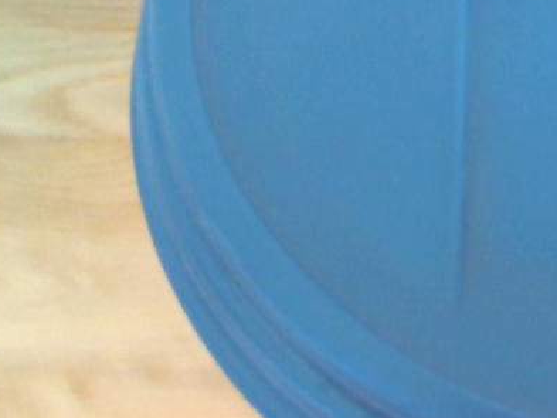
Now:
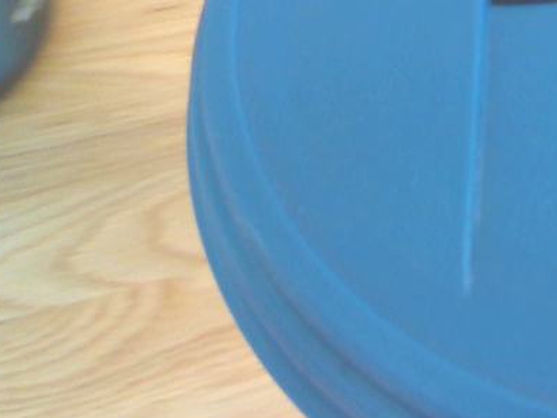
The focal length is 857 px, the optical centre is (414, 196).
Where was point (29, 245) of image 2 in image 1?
[114, 73]
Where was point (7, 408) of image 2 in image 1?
[64, 213]
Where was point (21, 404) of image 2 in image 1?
[78, 213]
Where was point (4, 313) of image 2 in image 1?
[79, 129]
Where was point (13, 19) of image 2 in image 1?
out of view
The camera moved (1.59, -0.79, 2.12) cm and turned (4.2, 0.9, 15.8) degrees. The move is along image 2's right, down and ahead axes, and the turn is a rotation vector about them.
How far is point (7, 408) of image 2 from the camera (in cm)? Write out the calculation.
Match in image 1: (64, 213)
Lens distortion: too large to triangulate
Depth by eye ≈ 32.8 cm
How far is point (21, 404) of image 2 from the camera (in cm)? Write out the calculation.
Match in image 1: (78, 213)
Lens distortion: too large to triangulate
Depth by eye ≈ 32.9 cm
